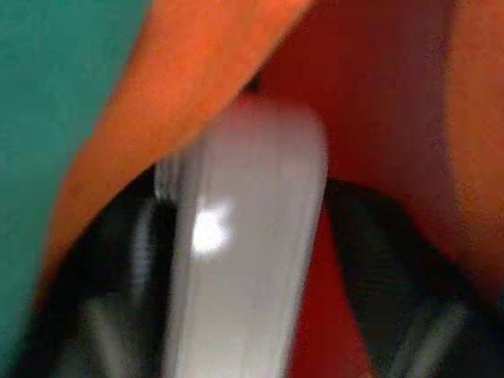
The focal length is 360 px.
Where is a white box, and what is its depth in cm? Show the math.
Location: (241, 247)
Edge pixels: (175, 240), (313, 240)
Span in pixels = 313 − 175 = 138 px
Real span ≈ 2.6 cm
Depth = focal length × real span ÷ span in pixels = 360 × 2.6 ÷ 138 = 6.8 cm
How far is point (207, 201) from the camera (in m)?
0.065
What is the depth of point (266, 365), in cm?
7.4
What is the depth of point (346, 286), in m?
0.079
